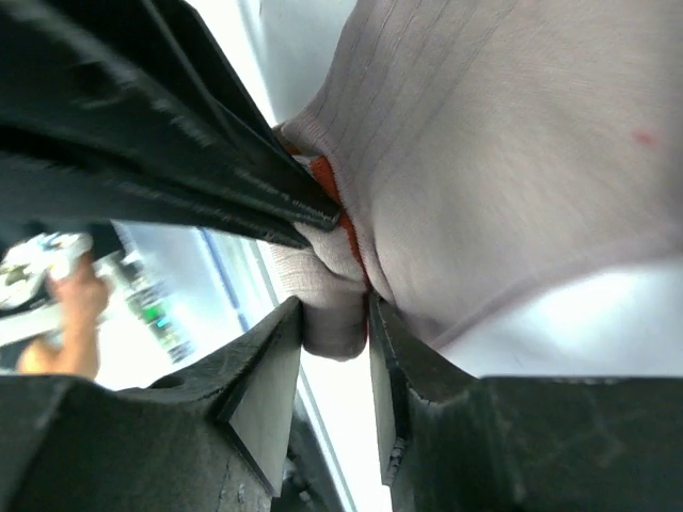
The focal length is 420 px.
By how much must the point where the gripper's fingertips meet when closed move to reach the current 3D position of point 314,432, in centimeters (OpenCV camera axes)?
(-2.1, 11.4, 16.1)

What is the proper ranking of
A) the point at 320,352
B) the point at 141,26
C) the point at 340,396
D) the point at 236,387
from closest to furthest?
the point at 236,387 < the point at 141,26 < the point at 320,352 < the point at 340,396

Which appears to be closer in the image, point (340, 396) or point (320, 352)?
point (320, 352)

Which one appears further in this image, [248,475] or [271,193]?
[271,193]

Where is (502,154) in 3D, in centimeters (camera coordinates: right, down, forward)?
(3.4, -2.2, 9.4)

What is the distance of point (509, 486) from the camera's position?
1.27 inches

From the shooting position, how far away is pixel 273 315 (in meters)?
0.125

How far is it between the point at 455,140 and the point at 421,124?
0.011 meters

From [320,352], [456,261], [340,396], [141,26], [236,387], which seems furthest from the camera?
[340,396]

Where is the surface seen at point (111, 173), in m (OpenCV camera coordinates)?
(-0.051, -0.017, 0.088)

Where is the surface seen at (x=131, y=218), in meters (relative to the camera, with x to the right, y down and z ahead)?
(-0.052, -0.009, 0.100)

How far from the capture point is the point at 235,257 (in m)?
0.279

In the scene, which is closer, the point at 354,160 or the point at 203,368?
the point at 203,368

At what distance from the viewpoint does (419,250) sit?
5.09 inches

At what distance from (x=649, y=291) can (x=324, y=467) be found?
0.989 ft

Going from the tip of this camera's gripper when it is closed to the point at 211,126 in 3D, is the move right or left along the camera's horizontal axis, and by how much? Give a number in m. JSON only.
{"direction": "left", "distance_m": 0.028}

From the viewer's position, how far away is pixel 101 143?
0.080 metres

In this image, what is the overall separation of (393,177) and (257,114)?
0.044 meters

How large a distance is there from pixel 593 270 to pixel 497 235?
0.076 ft

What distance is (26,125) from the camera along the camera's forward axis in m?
0.072

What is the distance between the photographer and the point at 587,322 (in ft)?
0.313

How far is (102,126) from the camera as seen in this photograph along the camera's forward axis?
0.078 metres

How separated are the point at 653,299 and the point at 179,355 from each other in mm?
776

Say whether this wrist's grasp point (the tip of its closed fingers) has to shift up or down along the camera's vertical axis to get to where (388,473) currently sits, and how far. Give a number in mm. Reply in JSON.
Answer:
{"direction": "down", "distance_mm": 31}

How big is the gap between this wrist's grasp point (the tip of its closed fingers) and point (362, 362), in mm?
61

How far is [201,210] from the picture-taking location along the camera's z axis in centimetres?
10.7

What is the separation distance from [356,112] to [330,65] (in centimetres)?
1.5
